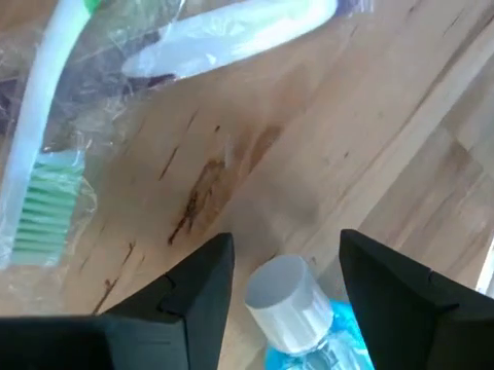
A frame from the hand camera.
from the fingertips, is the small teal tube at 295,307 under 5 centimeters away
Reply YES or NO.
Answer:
YES
